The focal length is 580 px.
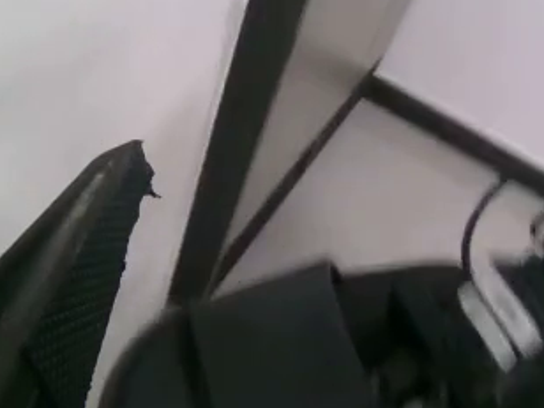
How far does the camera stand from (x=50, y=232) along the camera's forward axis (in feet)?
0.323

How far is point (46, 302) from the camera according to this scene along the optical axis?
0.281 feet

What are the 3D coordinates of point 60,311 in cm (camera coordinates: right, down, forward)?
(-3.1, 1.6, 8.9)

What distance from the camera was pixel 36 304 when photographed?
8.5 centimetres

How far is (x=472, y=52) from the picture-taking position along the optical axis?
1088mm

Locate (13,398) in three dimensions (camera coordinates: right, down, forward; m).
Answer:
(-0.033, 0.025, 0.076)

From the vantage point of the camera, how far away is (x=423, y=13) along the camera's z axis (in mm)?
1077

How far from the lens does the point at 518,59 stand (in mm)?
1089

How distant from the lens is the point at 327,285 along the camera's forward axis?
0.313 meters

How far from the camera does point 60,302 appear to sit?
0.089m

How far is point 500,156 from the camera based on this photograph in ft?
3.887
